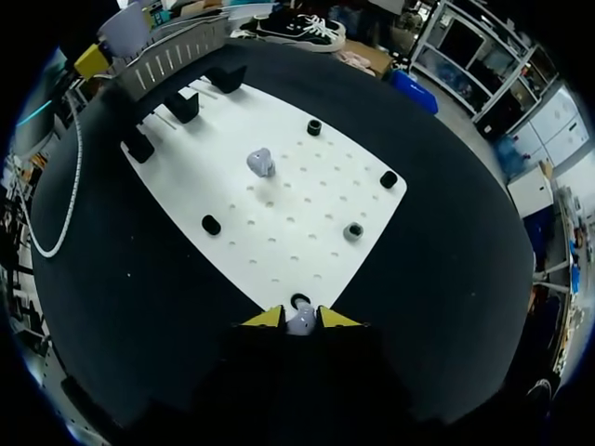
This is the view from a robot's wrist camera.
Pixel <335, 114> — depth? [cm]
18.5 centimeters
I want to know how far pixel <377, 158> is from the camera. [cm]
17.3 centimeters
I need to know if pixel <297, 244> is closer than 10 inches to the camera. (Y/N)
Y
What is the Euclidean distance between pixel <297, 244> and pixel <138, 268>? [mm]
143 millimeters
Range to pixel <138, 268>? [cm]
12.6 centimeters
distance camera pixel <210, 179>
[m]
0.143 meters
